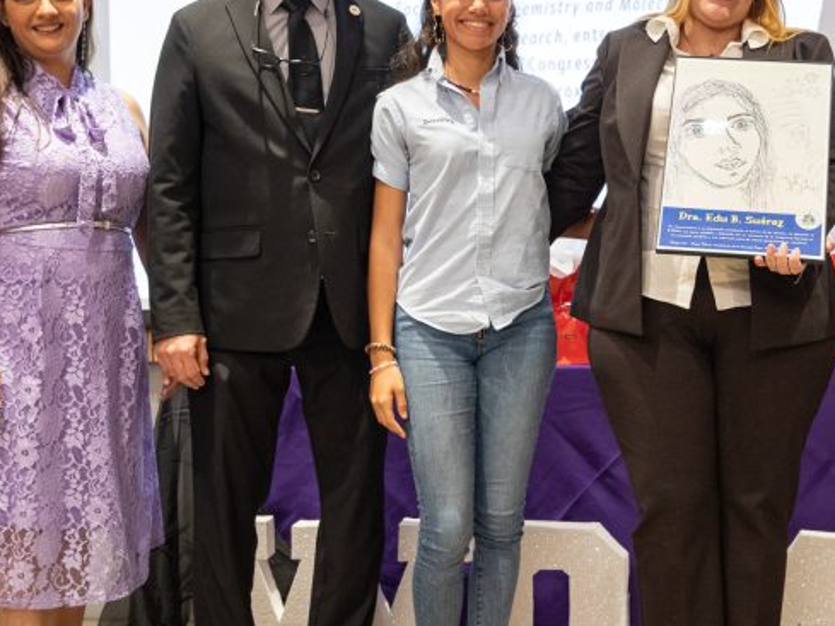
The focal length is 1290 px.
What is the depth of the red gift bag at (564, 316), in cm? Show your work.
Edge pixels: (564, 276), (573, 366)
Physical size ≈ 21.7 cm
Size in pixels = √((573 - 564)² + (366 - 276)²) = 90 px
Depth = focal length · physical size / size in pixels = 1290 · 21.7 / 90 = 311.0 cm
